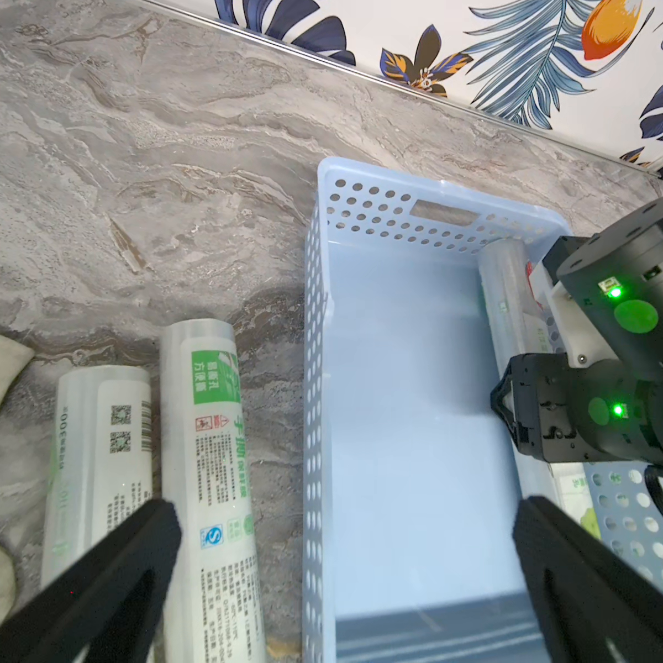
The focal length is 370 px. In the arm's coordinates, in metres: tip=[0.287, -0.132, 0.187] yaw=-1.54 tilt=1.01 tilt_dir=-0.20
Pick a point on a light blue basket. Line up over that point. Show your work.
Light blue basket: pixel (399, 401)
Where the gripper would land: (254, 528)
Gap right in the picture ≈ 0.109 m
Gap up in the picture ≈ 0.088 m
Picture right, in the arm's axes = (cos(yaw), sin(yaw)) = (cos(-1.54), sin(-1.54)) = (0.031, -1.000)
Picture up, in the arm's axes = (-sin(yaw), cos(yaw)) = (1.000, 0.031)
Move = gap right × picture right + gap up × picture up = 0.109 × (0.031, -1.000) + 0.088 × (1.000, 0.031) = (0.091, -0.106) m
New position = tip + move = (0.287, -0.132) + (0.091, -0.106) = (0.378, -0.238) m
Length of the move = √(0.091² + (-0.106)²) = 0.140 m
Lined up before moving (within 0.02 m)? 0.140 ≥ 0.02, so no
